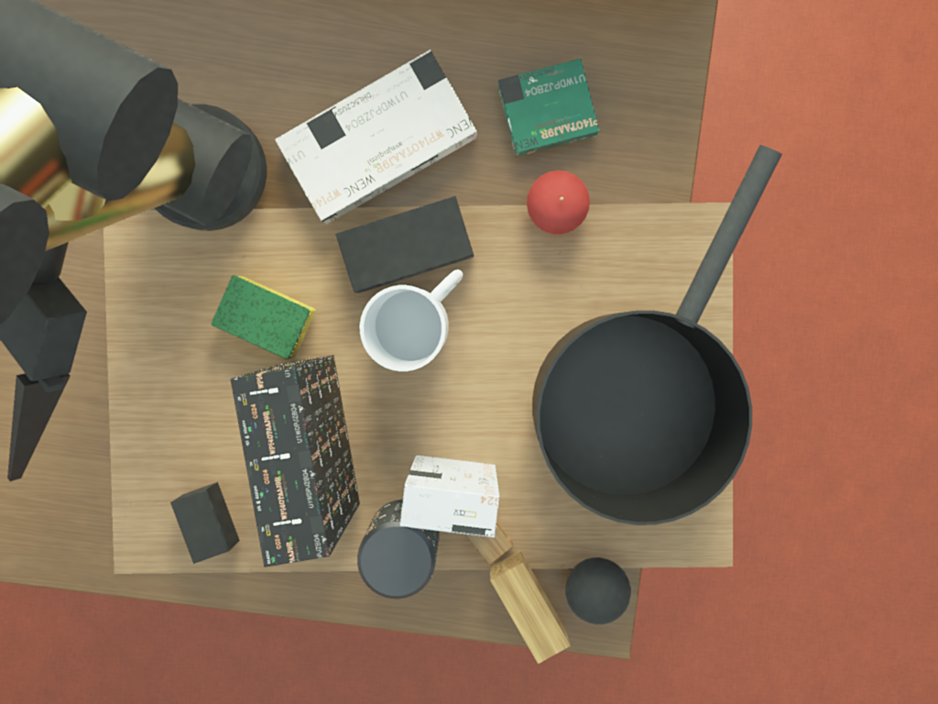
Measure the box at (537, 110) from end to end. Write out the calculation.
True span ≈ 8.8 cm
Edges: (505, 119), (590, 96)
Apparent span = √((590 - 505)² + (119 - 96)²) = 88 px
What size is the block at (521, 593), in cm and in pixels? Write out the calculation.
True span ≈ 10.6 cm
Edges: (502, 560), (555, 653)
Apparent span = √((555 - 502)² + (653 - 560)²) = 107 px
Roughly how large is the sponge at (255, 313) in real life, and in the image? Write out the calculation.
True span ≈ 9.0 cm
Edges: (222, 298), (304, 335)
Apparent span = √((304 - 222)² + (335 - 298)²) = 90 px
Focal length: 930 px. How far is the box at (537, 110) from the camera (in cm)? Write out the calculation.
Distance = focal length × true span / apparent span = 930 × 8.8 / 88 = 93.0 cm
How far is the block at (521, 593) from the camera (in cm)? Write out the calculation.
Distance = focal length × true span / apparent span = 930 × 10.6 / 107 = 92.1 cm
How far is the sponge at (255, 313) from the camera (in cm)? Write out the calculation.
Distance = focal length × true span / apparent span = 930 × 9.0 / 90 = 93.0 cm
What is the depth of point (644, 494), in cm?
96.8
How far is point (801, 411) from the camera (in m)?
1.587
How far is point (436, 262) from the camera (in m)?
0.924
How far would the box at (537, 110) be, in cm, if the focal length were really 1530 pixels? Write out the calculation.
Distance = focal length × true span / apparent span = 1530 × 8.8 / 88 = 153.0 cm
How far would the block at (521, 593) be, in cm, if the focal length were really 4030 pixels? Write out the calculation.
Distance = focal length × true span / apparent span = 4030 × 10.6 / 107 = 399.2 cm
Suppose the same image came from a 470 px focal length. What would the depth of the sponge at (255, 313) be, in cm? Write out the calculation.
Distance = focal length × true span / apparent span = 470 × 9.0 / 90 = 47.0 cm
